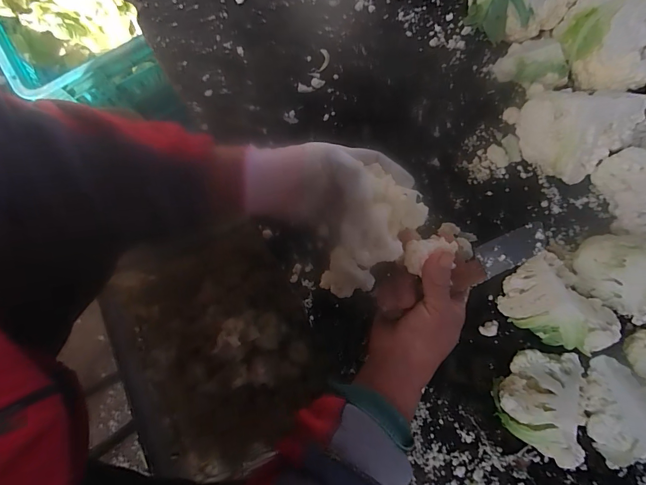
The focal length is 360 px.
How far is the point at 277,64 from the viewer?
48.0cm

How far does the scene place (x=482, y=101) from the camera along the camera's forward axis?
0.451 meters

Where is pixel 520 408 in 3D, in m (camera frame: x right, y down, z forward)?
(0.179, 0.151, 0.329)

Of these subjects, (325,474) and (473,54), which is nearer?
(325,474)

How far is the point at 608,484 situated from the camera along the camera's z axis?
1.202 ft

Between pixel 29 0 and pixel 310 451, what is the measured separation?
88.3cm

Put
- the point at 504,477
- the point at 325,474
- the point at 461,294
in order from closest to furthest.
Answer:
the point at 325,474, the point at 461,294, the point at 504,477

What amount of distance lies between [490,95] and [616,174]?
16.6 cm

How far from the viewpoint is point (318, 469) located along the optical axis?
0.255 meters

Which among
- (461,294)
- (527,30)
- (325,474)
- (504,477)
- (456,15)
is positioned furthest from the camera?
(456,15)

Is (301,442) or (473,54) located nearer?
(301,442)

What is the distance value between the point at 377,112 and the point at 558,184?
229 mm

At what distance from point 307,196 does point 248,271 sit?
262 mm

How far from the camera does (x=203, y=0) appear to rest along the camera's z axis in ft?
1.660

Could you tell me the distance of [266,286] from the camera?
55.5cm

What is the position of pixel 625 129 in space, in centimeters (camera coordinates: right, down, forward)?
(32.2, -12.0, 38.6)

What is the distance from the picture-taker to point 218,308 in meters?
0.515

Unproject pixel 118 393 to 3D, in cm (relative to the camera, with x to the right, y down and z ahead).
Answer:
(-43.5, 32.1, 77.0)

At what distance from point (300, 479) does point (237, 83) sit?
0.449 meters

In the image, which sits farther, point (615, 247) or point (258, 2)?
point (258, 2)

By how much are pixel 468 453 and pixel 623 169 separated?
0.339 meters

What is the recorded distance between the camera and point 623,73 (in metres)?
0.388

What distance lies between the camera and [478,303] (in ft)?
1.338
